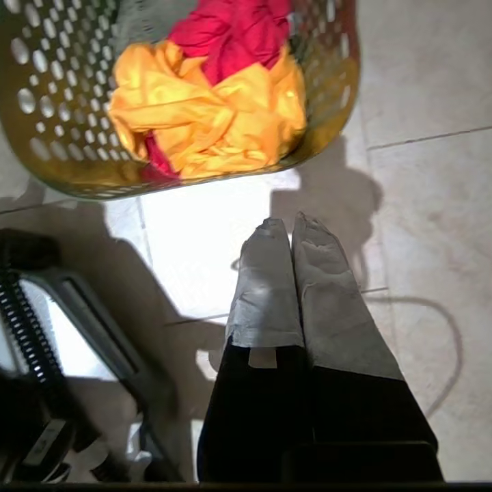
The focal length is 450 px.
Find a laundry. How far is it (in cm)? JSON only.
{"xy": [207, 115], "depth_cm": 46.3}
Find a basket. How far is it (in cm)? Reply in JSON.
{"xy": [43, 50], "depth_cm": 40.3}
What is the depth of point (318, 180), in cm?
64.2
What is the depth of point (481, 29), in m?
0.611
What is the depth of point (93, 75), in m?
0.507
